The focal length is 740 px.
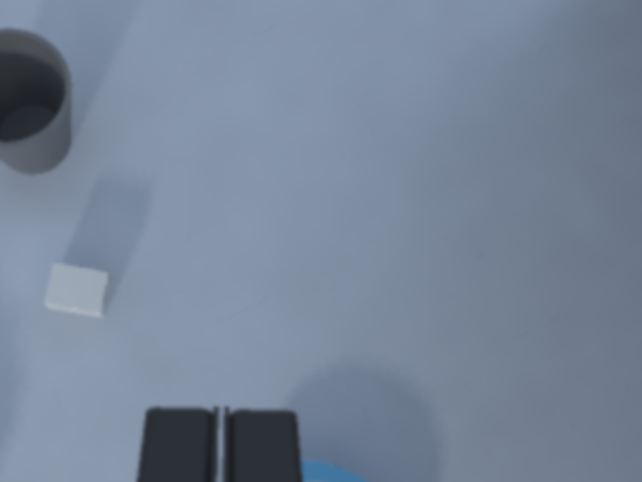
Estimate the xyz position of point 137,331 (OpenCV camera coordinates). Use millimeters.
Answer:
(-109, 53, 426)

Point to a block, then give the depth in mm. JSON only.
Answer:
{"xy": [79, 288], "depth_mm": 402}

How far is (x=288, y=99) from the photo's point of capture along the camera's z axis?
47.7 cm

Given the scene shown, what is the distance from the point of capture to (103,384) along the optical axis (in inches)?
16.38

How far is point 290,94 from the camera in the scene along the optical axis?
47.8cm

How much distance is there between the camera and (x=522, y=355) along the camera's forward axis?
1.545 feet

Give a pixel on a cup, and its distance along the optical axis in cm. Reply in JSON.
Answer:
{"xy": [12, 99], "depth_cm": 42.4}

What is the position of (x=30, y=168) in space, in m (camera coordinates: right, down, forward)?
(-0.170, -0.042, 0.414)

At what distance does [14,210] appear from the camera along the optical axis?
42.6 centimetres

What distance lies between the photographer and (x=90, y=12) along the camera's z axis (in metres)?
0.463

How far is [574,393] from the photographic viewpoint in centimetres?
47.2

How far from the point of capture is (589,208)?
19.73 inches
